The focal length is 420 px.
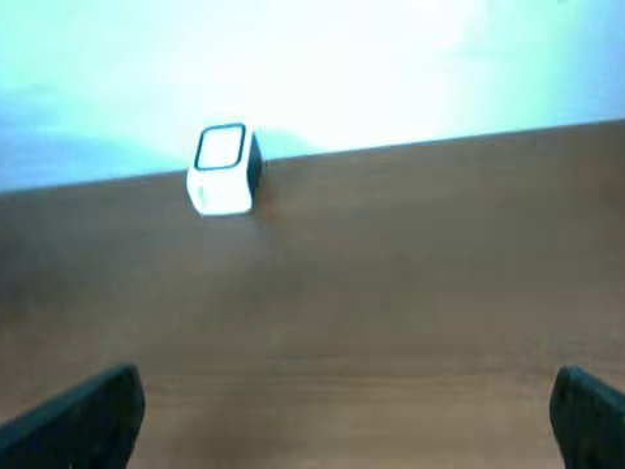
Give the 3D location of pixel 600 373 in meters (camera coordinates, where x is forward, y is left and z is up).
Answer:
(0.347, -0.252, -0.121)

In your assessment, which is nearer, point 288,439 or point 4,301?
point 288,439

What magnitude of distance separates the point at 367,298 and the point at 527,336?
0.166 meters

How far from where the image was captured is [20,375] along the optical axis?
19.65 inches

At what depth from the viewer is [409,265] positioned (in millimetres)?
489

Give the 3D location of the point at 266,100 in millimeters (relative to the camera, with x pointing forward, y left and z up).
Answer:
(666, 70, 208)

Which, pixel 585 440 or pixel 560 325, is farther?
pixel 560 325

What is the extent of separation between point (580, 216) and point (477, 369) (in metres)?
0.247

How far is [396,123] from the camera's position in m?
0.664

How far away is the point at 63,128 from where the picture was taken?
2.440ft

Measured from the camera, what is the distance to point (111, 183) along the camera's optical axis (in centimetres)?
79.5

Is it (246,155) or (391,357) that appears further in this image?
(246,155)

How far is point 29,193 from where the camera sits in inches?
32.78

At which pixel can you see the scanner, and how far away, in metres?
(222,167), 0.615 metres

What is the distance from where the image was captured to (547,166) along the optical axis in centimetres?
56.4

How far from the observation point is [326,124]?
681 millimetres

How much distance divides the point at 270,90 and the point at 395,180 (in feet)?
0.777

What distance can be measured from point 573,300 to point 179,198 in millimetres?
578
